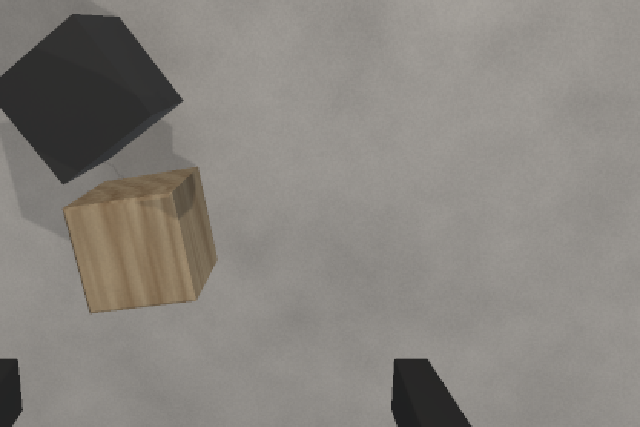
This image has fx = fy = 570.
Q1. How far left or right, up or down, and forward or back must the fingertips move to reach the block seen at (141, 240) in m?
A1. 0.023 m left, 0.019 m up, 0.044 m forward

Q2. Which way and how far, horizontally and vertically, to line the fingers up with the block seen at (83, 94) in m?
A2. 0.038 m left, 0.061 m up

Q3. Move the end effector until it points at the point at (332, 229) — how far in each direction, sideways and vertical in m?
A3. 0.036 m right, 0.012 m up

